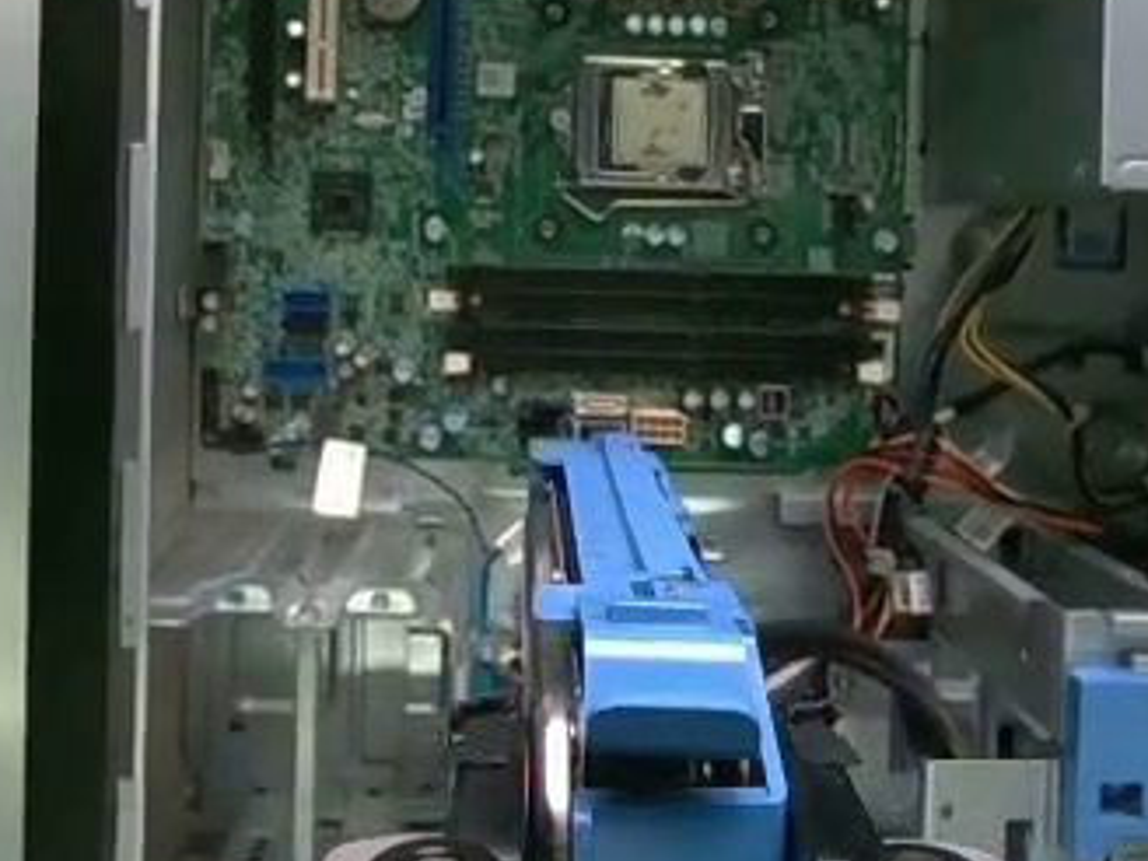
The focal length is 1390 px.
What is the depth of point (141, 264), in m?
0.330
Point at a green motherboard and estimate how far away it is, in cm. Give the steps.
Pixel: (554, 141)
Opposite edges: (207, 102), (903, 122)
Size in the image = sqrt((903 - 207)^2 + (122 - 102)^2) = 696 px
Real size: about 24.3 cm
Depth = focal length * real size / size in the image = 1390 * 24.3 / 696 = 48.5 cm
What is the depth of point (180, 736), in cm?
48.5
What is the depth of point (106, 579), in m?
0.324
